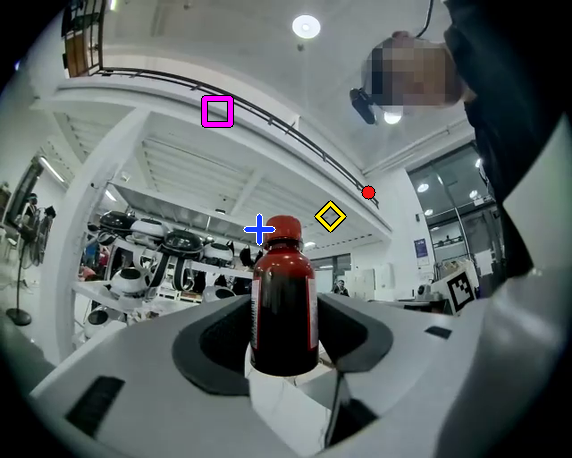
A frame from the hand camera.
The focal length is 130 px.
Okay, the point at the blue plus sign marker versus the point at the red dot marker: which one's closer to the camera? the point at the blue plus sign marker
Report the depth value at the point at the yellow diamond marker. 2.89 m
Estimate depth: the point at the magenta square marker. 1.06 m
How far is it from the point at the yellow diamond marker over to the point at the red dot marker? 1.60 m
